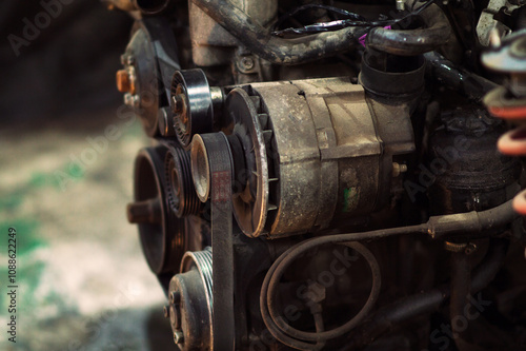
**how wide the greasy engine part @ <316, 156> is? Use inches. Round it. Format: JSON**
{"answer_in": 5}

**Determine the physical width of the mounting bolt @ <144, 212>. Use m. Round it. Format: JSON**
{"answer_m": 0.03}

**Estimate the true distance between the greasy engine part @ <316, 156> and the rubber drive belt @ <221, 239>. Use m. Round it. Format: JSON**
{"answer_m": 0.12}

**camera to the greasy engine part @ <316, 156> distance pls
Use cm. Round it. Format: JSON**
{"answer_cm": 77}

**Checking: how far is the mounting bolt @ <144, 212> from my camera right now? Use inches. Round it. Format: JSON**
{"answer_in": 43}

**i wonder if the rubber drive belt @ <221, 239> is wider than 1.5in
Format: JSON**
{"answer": false}

